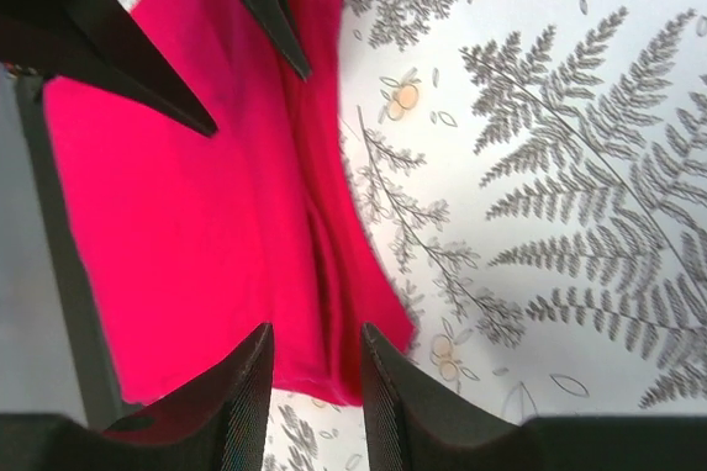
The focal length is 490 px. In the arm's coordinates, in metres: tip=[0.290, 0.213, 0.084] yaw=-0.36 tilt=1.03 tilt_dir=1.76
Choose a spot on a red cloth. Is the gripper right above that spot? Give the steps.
Red cloth: at (241, 222)
Spot straight below the gripper: (427, 311)
Gap right in the image ≈ -0.094 m
Gap up in the image ≈ 0.038 m
Image right, in the arm's axes = (cos(yaw), sin(yaw)) = (cos(-0.36), sin(-0.36)) = (0.936, -0.352)
Image up, in the arm's axes = (-sin(yaw), cos(yaw)) = (0.352, 0.936)
Move = gap right × image right + gap up × image up = -0.094 × (0.936, -0.352) + 0.038 × (0.352, 0.936) = (-0.075, 0.069) m
Target = tip + move = (0.290, 0.213) + (-0.075, 0.069) = (0.215, 0.282) m
Distance to move = √((-0.075)² + 0.069²) = 0.102 m
Lined up (within 0.02 m)? 0.102 ≥ 0.02, so no
